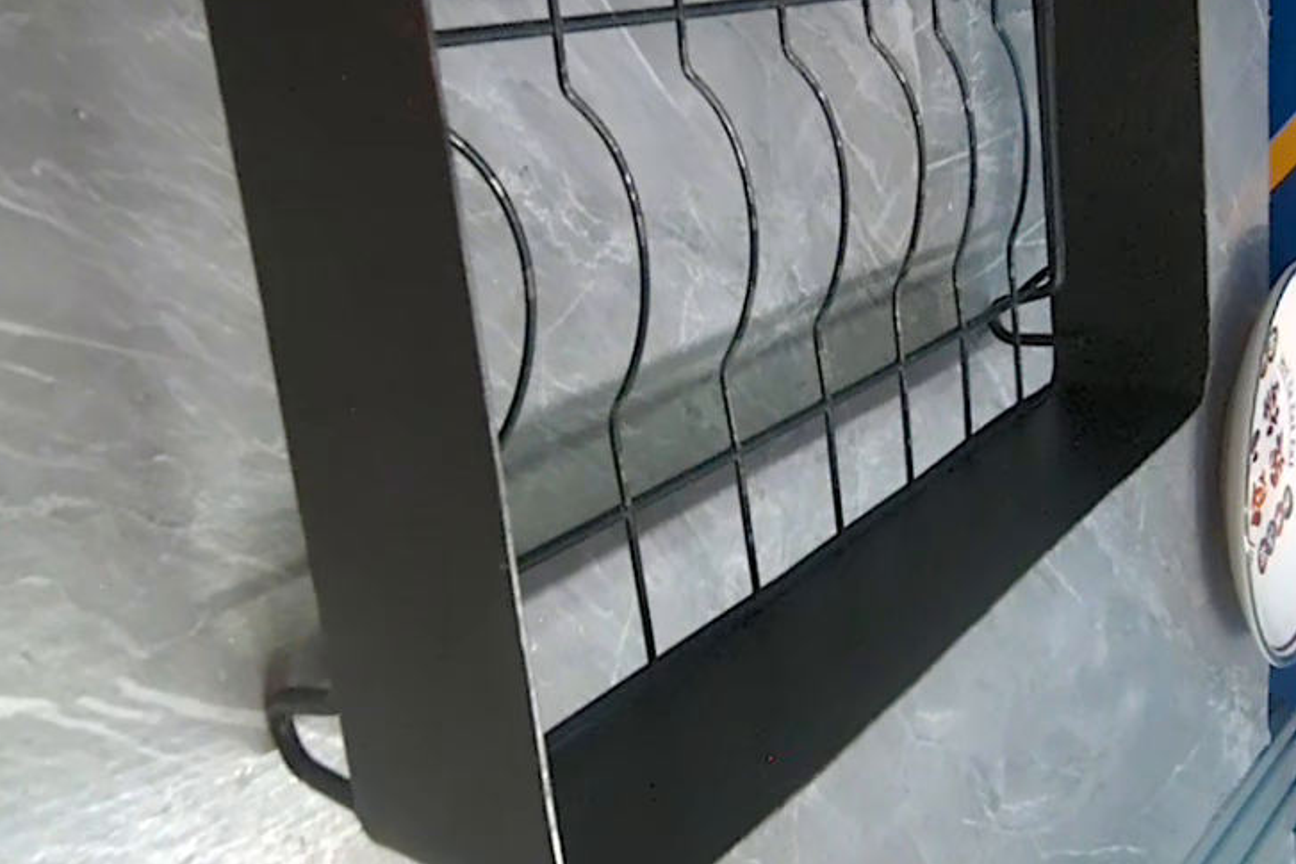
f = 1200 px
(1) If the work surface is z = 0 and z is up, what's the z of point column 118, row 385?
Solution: about 0.000 meters
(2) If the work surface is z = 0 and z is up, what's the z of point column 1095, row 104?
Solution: about 0.042 meters
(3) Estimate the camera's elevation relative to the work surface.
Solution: about 0.192 meters
